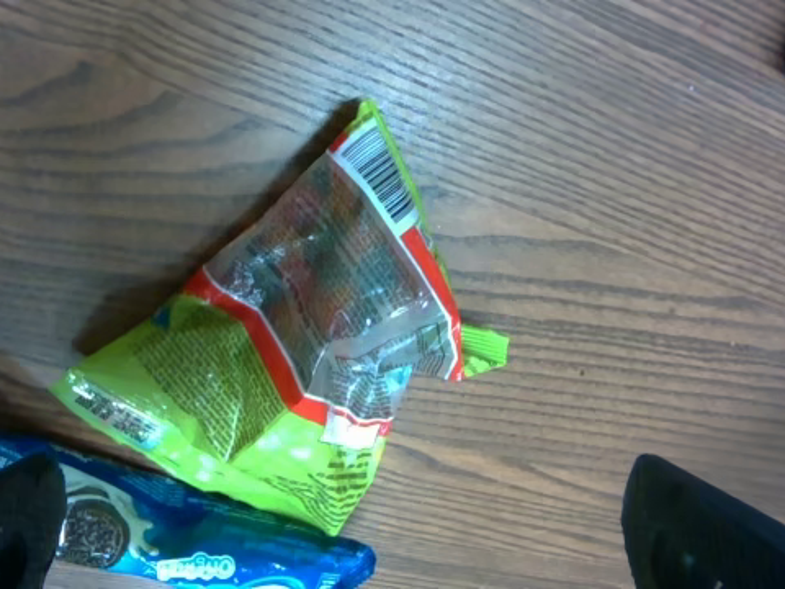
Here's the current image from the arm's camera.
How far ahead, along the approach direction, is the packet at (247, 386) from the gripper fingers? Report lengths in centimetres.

10

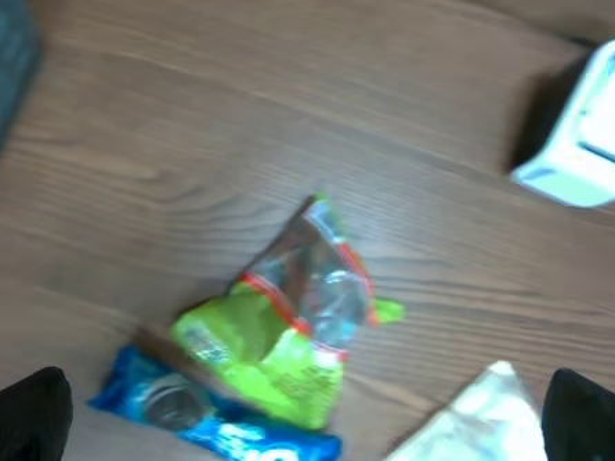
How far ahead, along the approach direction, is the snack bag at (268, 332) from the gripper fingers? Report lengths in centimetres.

21

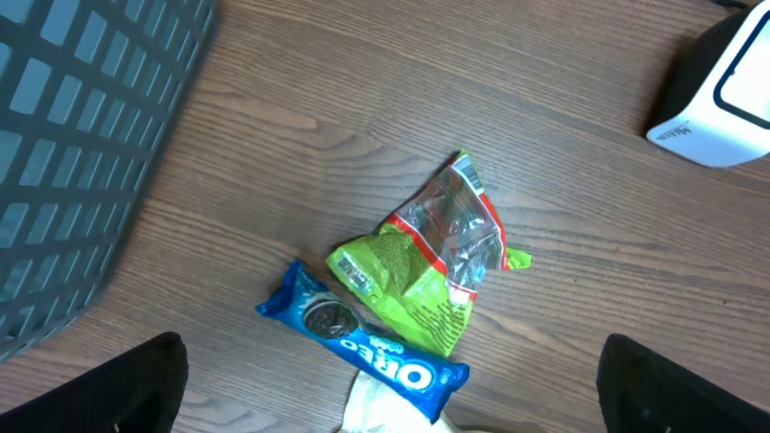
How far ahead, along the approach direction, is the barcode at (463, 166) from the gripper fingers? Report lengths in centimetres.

27

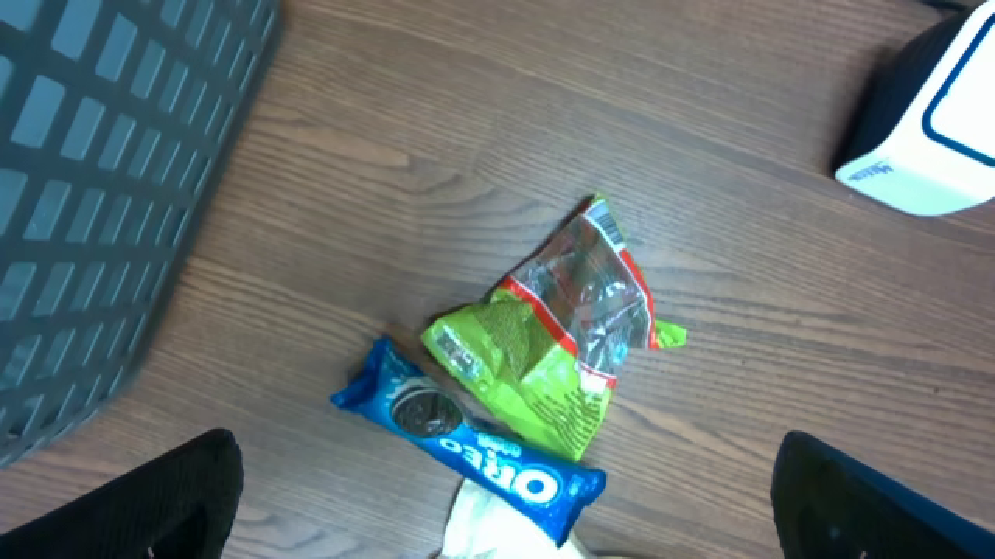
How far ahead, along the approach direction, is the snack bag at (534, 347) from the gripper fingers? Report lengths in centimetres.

22

